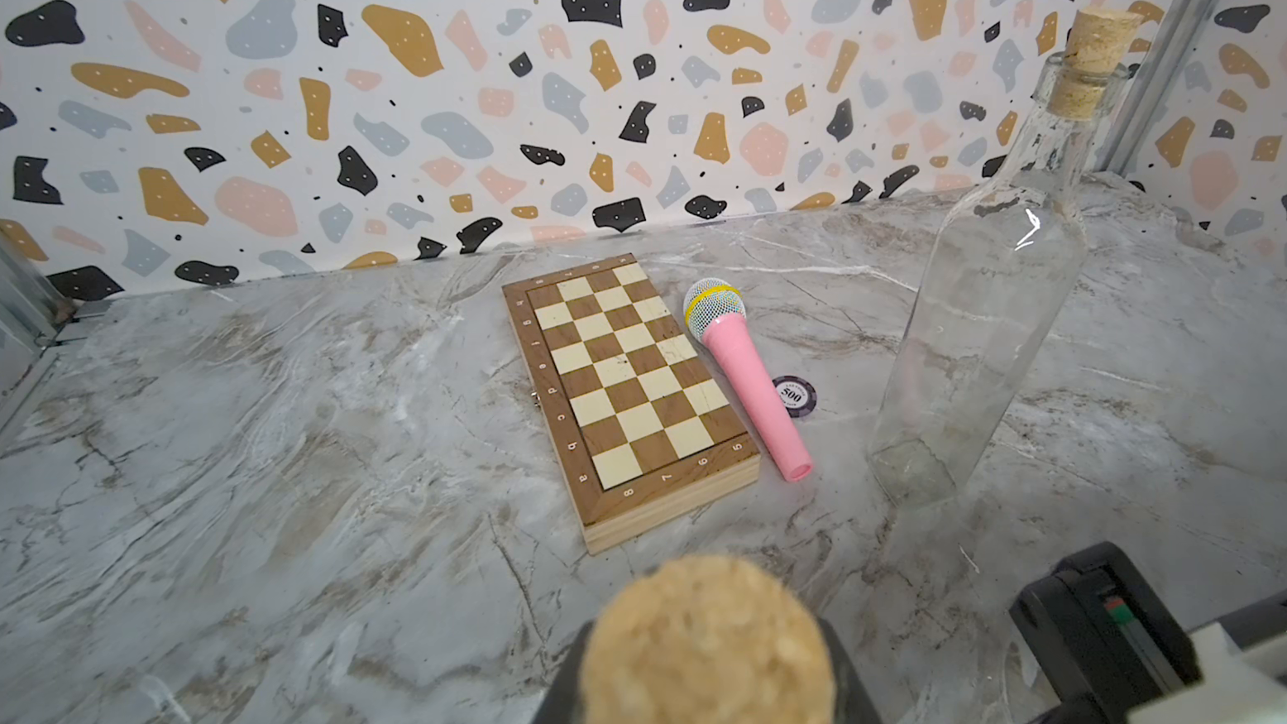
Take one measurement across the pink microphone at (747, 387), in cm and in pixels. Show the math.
True span ≈ 16.4 cm
Edge pixels: (701, 280), (787, 480)
Apparent span = √((787 - 701)² + (480 - 280)²) = 218 px
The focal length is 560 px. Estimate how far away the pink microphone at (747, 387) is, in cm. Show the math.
Distance = focal length · true span / apparent span = 560 · 16.4 / 218 = 42.1 cm
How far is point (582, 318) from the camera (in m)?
0.45
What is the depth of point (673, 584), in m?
0.08
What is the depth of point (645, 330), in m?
0.44
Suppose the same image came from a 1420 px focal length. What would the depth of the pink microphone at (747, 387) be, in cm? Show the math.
Distance = focal length · true span / apparent span = 1420 · 16.4 / 218 = 106.8 cm
